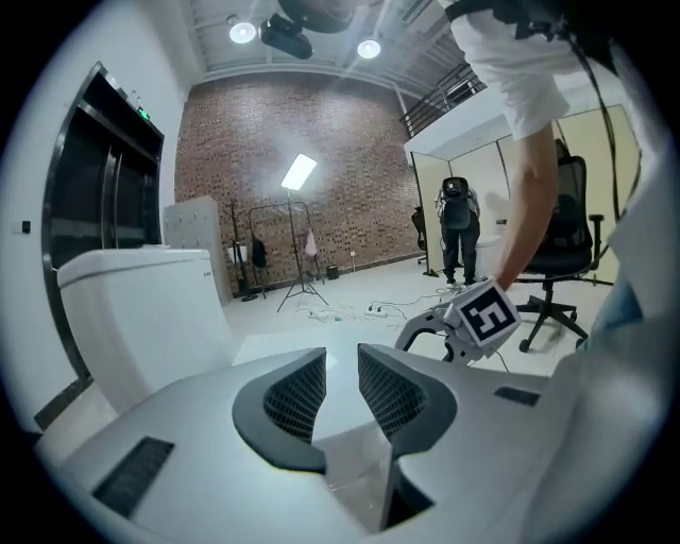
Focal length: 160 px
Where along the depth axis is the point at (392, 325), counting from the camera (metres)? approximately 1.12 meters
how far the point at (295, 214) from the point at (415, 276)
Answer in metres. approximately 2.36 meters
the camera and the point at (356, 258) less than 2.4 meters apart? no
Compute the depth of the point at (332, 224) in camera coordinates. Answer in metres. approximately 3.14 meters
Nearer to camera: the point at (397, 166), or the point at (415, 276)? the point at (415, 276)
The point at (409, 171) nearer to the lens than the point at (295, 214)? no
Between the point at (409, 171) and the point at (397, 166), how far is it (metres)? approximately 0.38 meters
